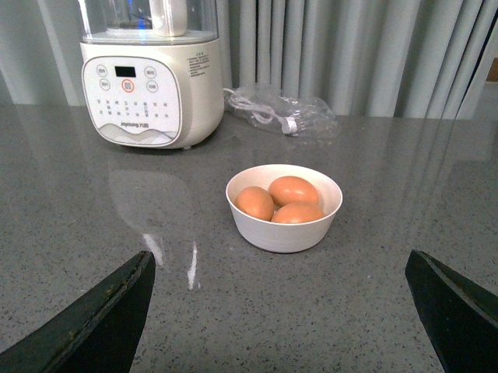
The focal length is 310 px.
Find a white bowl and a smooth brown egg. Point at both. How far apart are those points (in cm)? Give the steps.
White bowl: pixel (275, 237), depth ≈ 28.6 cm
Smooth brown egg: pixel (253, 201), depth ≈ 31.2 cm
Difference across the image ≈ 3.8 cm
Depth difference = 31.2 - 28.6 = 2.6 cm
Total distance = √(difference across the image² + depth difference²) = √(3.8² + 2.6²) = 4.6 cm
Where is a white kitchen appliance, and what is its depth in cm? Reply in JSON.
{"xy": [151, 73], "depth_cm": 42.4}
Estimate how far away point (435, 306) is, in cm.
8.7
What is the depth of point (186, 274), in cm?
28.0
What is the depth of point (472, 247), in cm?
31.6
